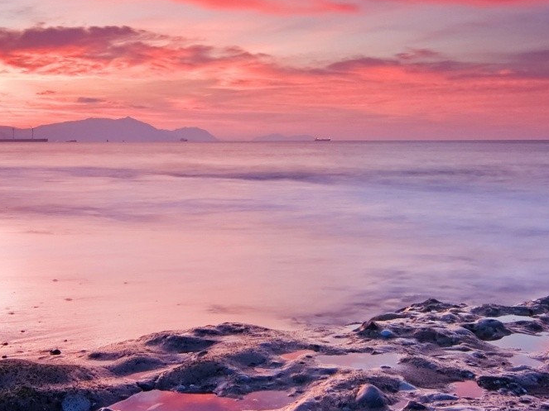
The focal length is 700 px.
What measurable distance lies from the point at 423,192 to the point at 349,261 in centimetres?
1935

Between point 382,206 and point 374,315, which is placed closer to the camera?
point 374,315

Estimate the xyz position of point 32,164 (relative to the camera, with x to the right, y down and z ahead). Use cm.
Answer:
(-1797, -306, 5291)

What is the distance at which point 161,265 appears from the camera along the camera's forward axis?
36.8 feet

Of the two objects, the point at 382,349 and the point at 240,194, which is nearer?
the point at 382,349

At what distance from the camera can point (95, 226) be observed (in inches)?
653

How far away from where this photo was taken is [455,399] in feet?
16.3

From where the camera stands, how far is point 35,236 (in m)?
14.4

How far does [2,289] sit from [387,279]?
5.18 m

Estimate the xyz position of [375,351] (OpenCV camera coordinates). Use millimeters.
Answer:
(903, 1292, 6198)

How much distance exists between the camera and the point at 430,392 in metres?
5.10

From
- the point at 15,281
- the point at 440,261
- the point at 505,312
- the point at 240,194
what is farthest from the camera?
the point at 240,194

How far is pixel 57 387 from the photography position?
5025 millimetres

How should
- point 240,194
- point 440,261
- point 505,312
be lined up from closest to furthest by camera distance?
point 505,312 < point 440,261 < point 240,194

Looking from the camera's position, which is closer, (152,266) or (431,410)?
(431,410)

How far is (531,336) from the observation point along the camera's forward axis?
6781 mm

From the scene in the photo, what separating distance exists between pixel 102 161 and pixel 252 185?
31.7 metres

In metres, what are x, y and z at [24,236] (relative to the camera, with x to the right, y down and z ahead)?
(-5.03, 0.61, 14.39)

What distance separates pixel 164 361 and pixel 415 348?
2.21m

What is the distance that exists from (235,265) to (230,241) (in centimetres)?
300

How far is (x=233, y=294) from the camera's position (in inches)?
355

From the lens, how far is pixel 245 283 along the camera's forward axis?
9.86 metres

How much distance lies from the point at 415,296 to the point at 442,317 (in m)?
1.44
